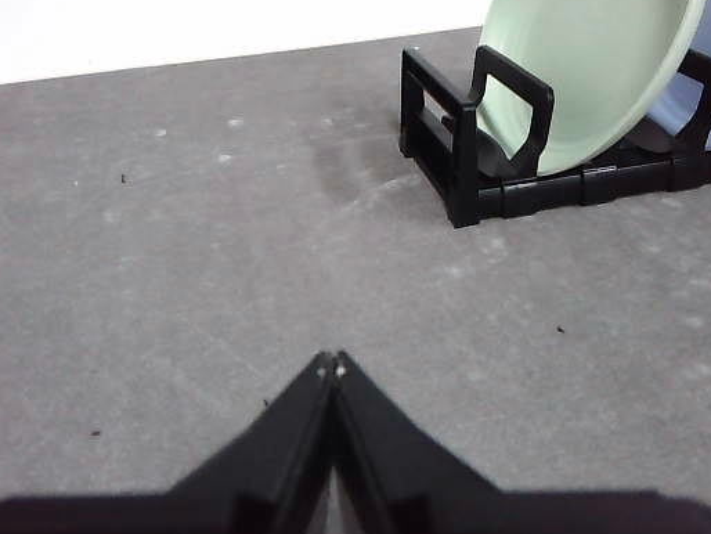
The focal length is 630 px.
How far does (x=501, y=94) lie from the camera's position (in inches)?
17.95

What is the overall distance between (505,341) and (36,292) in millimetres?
253

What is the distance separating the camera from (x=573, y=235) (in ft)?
1.242

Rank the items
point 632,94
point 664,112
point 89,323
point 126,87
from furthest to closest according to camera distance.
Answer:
1. point 126,87
2. point 664,112
3. point 632,94
4. point 89,323

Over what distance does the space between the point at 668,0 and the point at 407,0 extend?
0.424 metres

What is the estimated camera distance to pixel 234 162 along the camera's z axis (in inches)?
18.62

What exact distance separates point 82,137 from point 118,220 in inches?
6.25

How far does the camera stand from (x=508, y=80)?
1.349ft

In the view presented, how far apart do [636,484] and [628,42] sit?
0.259 m

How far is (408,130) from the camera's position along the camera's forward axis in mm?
467

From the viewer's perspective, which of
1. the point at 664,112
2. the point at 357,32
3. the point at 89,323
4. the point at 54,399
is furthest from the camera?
the point at 357,32

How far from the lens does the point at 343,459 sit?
4.17 inches

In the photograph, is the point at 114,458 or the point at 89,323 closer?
the point at 114,458

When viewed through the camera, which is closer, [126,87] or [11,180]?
[11,180]

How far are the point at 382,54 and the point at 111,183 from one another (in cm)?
35.0

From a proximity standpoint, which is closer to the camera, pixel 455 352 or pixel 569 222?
pixel 455 352

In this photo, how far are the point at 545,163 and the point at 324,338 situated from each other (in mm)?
187

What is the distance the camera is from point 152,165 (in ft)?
1.556

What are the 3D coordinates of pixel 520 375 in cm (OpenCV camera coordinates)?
(7.4, 4.9, 28.7)

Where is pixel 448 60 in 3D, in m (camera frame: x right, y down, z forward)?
(0.098, -0.217, 0.657)

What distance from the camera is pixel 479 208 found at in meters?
0.392

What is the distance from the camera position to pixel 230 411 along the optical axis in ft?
0.899

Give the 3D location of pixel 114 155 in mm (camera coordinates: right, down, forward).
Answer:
(-192, -89, 491)
